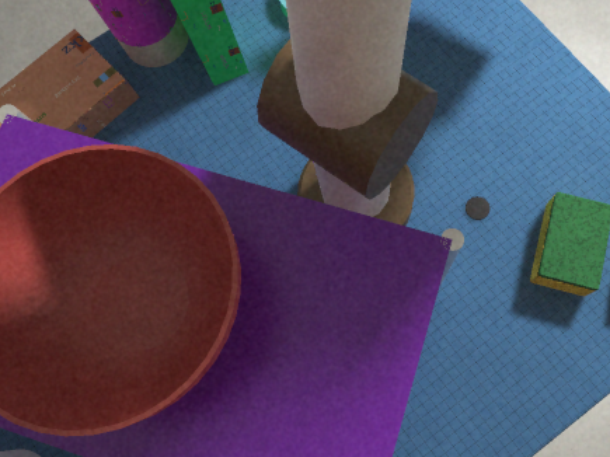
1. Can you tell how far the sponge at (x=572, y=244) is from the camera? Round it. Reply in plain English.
Roughly 53 centimetres from the viewpoint.
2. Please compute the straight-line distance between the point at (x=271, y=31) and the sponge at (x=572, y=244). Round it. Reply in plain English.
Roughly 41 centimetres.
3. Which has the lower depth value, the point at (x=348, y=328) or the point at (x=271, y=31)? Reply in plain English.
Pretty sure it's the point at (x=348, y=328).
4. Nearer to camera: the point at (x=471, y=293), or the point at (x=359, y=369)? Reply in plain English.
The point at (x=359, y=369), I think.
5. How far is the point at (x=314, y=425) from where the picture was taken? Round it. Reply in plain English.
About 37 centimetres.
